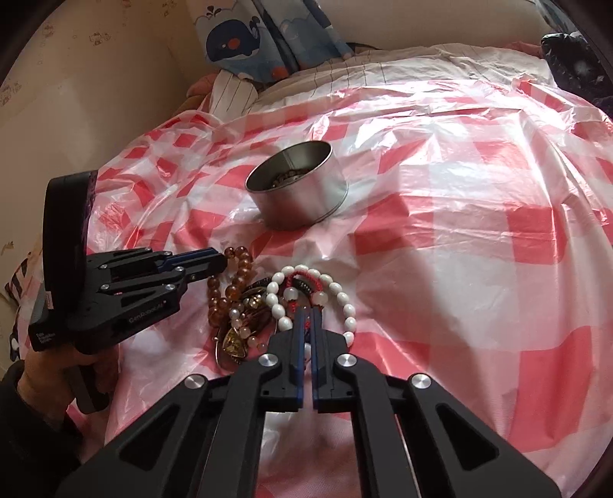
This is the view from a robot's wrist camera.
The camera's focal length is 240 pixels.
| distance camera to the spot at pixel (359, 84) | 50.1 cm. |
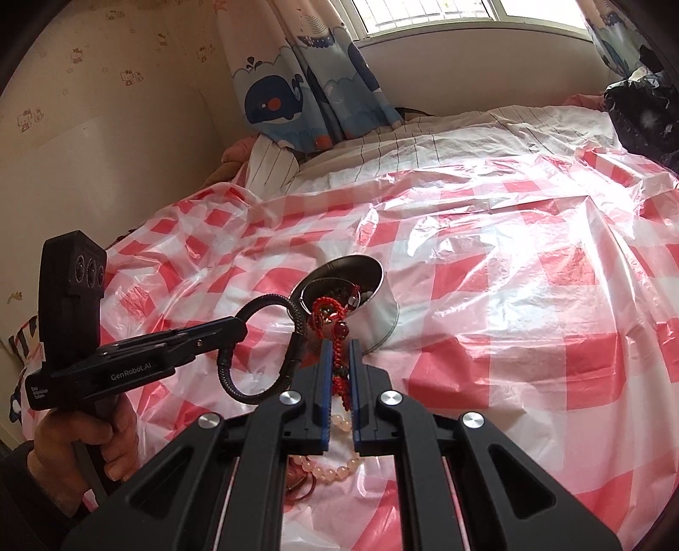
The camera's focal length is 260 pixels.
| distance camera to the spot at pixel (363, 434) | 6.7 cm. |
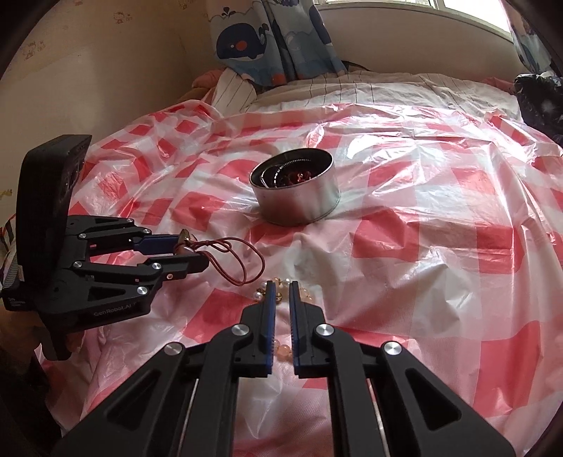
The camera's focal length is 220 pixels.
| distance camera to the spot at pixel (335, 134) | 35.1 cm. |
